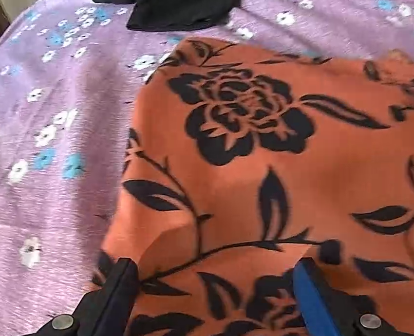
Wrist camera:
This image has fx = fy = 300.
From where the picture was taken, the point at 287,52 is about 260 mm away.
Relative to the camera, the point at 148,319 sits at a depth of 110 mm.
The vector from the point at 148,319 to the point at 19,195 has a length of 162 mm.
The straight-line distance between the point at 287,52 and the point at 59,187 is 228 mm.
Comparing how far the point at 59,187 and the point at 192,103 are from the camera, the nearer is the point at 192,103.
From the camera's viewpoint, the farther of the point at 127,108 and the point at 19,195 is the point at 127,108.
